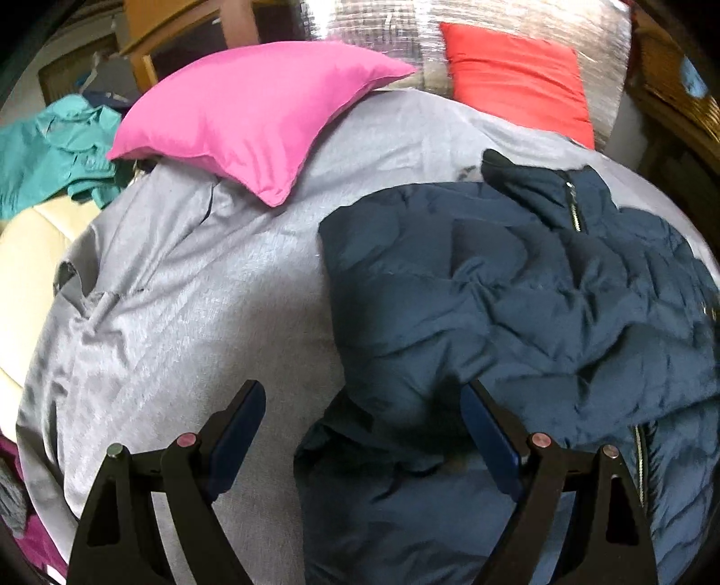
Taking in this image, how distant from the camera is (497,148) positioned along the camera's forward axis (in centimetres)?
34.2

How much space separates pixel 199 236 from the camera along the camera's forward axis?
29.6 centimetres

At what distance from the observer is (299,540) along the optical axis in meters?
0.114

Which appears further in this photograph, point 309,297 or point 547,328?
point 309,297

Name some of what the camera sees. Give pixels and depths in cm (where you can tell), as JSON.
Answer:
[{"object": "teal garment", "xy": [45, 144]}, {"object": "pink pillow", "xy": [251, 103], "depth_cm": 20.9}, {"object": "grey bed cover", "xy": [203, 292], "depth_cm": 21.4}, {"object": "navy puffer jacket", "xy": [494, 292], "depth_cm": 13.8}, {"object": "red pillow", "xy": [517, 71]}]

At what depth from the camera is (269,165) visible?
0.230m

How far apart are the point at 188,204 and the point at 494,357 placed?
0.396 metres

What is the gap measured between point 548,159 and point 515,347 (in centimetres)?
40.4

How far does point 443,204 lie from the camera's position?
22.0 cm

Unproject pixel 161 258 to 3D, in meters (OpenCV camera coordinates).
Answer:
(-0.249, -0.064, 0.279)

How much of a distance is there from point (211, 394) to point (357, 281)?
0.432ft

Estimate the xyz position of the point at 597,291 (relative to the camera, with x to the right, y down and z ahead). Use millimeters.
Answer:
(146, -11, 123)

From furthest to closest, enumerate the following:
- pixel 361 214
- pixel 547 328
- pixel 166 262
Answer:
pixel 166 262
pixel 361 214
pixel 547 328

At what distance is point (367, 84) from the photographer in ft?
0.944

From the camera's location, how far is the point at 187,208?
1.018 feet

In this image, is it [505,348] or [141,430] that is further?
[141,430]

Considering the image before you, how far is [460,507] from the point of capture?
107mm

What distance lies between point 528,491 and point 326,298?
0.185 m
